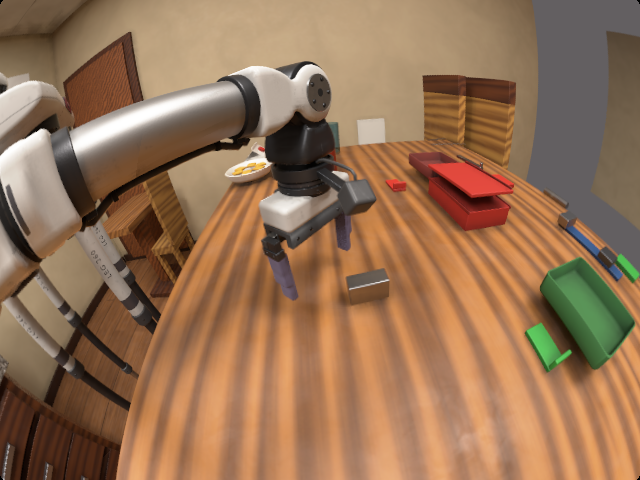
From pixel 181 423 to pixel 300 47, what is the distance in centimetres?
201.1

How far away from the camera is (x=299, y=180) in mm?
230

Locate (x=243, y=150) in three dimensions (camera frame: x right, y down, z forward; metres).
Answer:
(-0.624, -0.730, 1.795)

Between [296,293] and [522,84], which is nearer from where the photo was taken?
[296,293]

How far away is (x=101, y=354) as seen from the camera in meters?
1.205

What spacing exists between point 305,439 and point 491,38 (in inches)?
110.46

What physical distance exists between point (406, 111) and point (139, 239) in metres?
2.414

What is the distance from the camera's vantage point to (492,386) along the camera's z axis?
187 mm

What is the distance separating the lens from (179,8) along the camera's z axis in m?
0.995

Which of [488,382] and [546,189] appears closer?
[488,382]

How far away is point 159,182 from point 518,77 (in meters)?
3.290

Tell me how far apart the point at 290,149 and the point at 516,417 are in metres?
0.378

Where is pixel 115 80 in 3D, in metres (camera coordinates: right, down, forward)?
(-1.740, -1.357, 1.173)

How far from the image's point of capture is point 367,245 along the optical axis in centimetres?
43.1

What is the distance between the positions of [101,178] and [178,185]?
2.202 metres

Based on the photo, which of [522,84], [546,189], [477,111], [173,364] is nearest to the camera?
[173,364]

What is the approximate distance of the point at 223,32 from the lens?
3.970 ft

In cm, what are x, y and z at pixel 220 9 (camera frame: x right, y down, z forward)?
(-74.5, -172.6, 108.4)

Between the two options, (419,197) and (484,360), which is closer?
(484,360)

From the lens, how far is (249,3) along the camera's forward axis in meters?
1.094

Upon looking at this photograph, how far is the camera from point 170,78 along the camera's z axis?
134.4 centimetres

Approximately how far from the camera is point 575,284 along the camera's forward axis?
220 millimetres

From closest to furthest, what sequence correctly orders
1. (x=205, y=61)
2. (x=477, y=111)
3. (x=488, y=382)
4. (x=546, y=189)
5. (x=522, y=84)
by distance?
(x=488, y=382)
(x=546, y=189)
(x=477, y=111)
(x=205, y=61)
(x=522, y=84)
